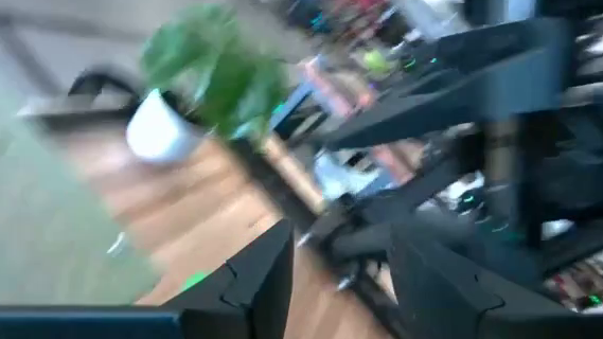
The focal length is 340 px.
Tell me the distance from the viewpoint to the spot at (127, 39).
239.2 centimetres

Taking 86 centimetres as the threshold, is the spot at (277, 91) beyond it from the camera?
no

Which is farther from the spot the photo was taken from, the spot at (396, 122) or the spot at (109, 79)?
the spot at (109, 79)

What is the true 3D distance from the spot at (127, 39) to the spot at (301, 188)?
223.7 centimetres

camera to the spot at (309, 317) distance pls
50.2 centimetres

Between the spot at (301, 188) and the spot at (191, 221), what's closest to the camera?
the spot at (191, 221)

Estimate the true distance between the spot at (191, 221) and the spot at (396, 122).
39.8 centimetres

